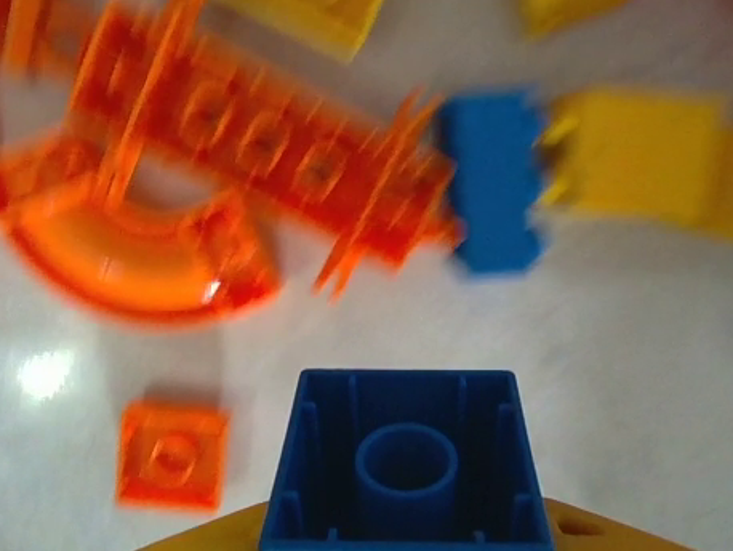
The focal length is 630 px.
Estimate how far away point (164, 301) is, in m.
0.182
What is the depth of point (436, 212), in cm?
17.3
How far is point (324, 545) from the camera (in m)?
0.068
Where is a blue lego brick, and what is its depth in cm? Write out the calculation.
Location: (490, 130)
Opposite edges: (490, 93), (504, 272)
Span in pixels = √((504 - 490)² + (272 - 93)²) = 180 px
Real span ≈ 4.6 cm
Distance = focal length · real span / span in pixels = 630 · 4.6 / 180 = 16.1 cm
